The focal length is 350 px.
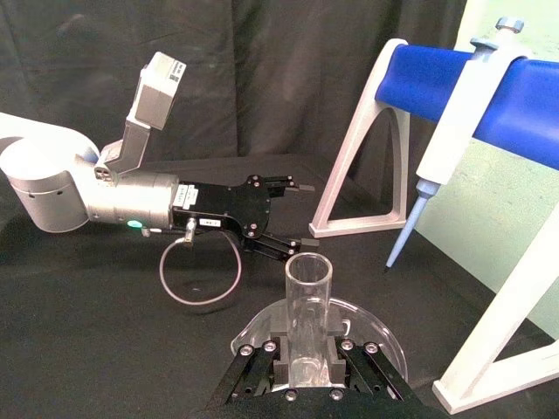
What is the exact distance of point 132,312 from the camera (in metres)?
0.36

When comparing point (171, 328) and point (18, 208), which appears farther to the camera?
point (18, 208)

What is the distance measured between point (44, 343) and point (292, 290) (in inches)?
12.32

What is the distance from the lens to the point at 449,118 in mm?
290

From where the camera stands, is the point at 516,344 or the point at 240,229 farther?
the point at 516,344

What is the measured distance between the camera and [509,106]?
275 millimetres

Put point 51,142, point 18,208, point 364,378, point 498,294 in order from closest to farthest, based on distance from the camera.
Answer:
point 364,378, point 498,294, point 51,142, point 18,208

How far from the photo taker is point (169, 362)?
31.6cm

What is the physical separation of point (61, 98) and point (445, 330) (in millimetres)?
732

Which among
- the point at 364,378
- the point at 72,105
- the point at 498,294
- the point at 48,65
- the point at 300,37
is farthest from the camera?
the point at 300,37

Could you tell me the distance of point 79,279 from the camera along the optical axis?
15.79 inches

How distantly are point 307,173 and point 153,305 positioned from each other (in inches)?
17.73

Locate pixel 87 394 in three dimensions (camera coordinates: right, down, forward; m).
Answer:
(-0.160, 0.155, 0.285)

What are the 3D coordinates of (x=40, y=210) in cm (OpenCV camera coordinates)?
(-22.5, 0.1, 32.2)

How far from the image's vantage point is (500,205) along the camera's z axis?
72.2 cm

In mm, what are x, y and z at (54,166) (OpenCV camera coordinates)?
(-201, -39, 305)

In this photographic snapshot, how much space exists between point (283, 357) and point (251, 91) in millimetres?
676

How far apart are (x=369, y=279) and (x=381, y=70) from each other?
267 mm

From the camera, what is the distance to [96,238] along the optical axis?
0.47 m

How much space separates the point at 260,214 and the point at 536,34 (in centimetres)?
63.6

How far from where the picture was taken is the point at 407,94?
387mm

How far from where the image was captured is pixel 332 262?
47.4cm

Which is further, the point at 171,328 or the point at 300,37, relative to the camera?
the point at 300,37
